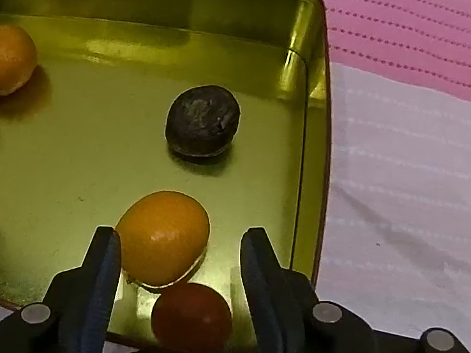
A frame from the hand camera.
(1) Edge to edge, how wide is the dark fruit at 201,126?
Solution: Around 34 millimeters
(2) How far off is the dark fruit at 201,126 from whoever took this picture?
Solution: Around 177 millimeters
